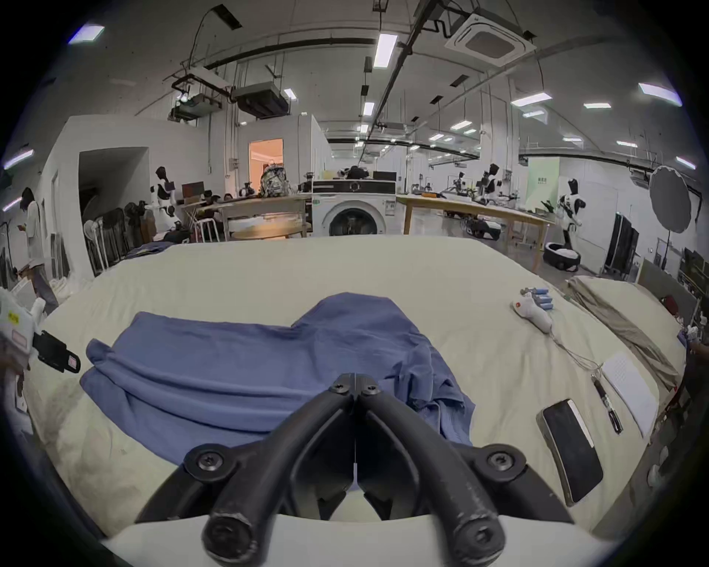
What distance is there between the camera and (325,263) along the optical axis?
654 millimetres

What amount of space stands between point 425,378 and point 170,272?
0.842 metres

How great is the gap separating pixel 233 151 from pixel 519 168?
8.596 meters

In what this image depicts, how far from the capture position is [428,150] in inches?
262.41

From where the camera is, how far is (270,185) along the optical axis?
146.3cm

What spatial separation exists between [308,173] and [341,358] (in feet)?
9.528

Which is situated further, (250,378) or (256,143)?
(256,143)

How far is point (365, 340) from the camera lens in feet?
1.016

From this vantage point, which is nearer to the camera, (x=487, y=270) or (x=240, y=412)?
(x=240, y=412)

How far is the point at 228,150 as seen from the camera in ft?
14.626

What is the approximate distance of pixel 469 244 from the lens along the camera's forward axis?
0.928 m

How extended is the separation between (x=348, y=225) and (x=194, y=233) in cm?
359.4

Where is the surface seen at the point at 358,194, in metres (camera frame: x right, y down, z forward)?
(0.023, -0.599, 1.334)

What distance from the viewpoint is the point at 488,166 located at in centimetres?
477.4

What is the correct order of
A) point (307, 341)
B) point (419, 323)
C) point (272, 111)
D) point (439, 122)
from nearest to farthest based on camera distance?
point (307, 341), point (419, 323), point (272, 111), point (439, 122)

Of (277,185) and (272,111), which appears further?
(272,111)

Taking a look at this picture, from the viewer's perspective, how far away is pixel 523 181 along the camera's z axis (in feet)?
14.641

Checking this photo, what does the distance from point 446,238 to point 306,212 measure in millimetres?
1075

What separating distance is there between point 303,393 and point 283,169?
67.77 inches

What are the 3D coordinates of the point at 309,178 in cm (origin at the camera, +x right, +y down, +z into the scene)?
(-61.8, -144.4, 262.1)

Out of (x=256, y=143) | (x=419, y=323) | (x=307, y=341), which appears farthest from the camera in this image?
(x=256, y=143)

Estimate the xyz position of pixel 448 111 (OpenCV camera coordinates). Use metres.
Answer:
(3.654, -6.734, 5.825)

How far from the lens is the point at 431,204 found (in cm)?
142.8
